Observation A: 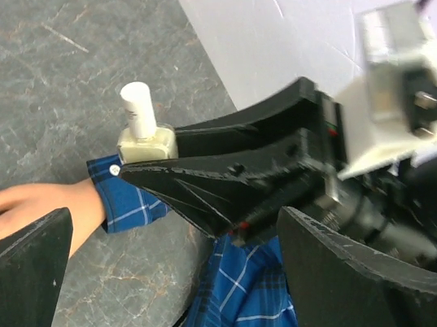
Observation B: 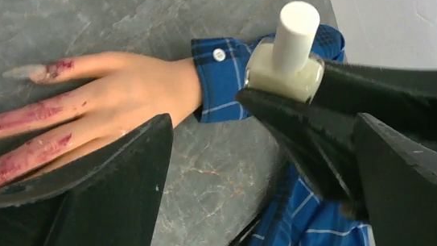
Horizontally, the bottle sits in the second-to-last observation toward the left.
